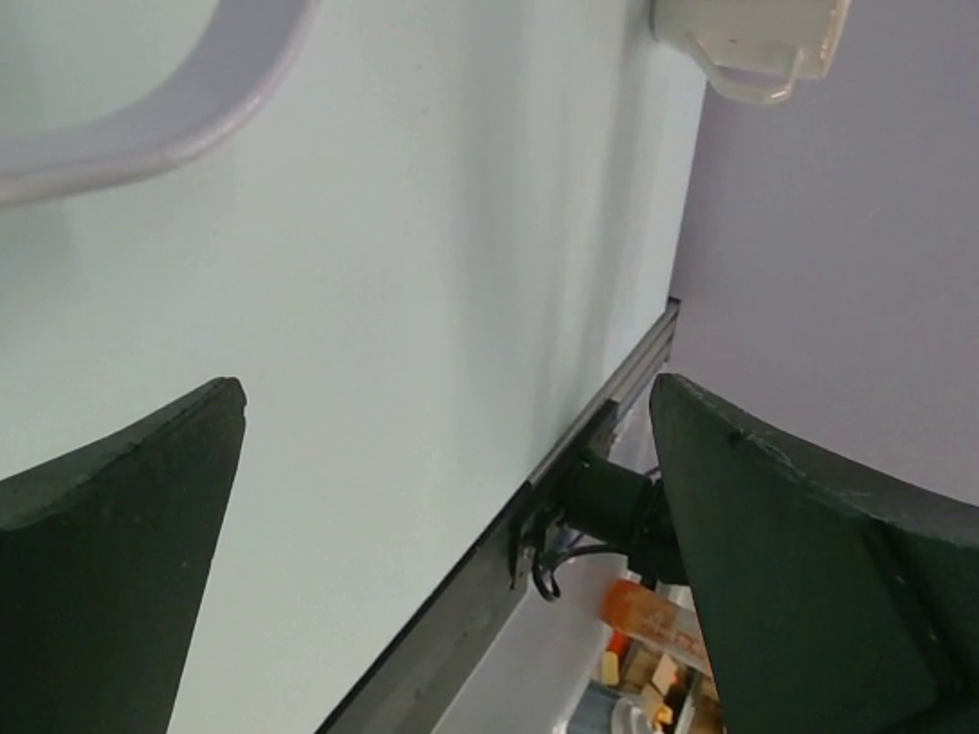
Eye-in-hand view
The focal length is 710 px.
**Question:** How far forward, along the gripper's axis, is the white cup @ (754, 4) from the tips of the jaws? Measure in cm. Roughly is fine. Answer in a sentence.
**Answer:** For the fingertips to be even with the white cup @ (754, 4), the arm must advance 34 centimeters.

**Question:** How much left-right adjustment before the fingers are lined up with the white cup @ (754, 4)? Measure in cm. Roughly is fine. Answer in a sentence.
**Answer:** The lateral move that lines the hand up with the white cup @ (754, 4) is 19 centimeters to the right.

